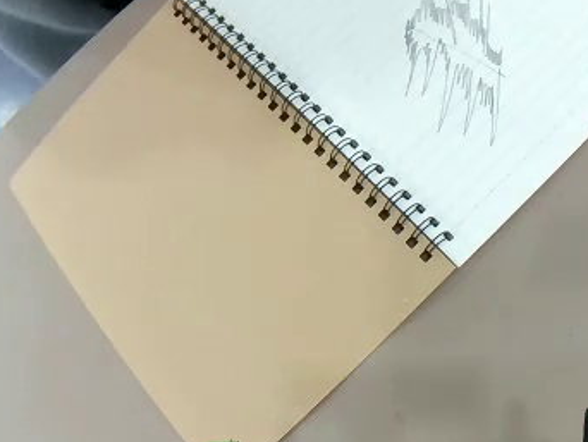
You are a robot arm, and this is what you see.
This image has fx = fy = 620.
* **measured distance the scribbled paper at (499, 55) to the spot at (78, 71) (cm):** 22.7
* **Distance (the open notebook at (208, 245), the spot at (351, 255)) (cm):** 6.8
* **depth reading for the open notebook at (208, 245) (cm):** 28.5
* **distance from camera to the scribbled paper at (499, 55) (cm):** 26.0
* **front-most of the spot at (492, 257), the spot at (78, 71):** spot at (492, 257)
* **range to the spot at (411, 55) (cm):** 27.3
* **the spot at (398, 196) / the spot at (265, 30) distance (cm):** 11.0
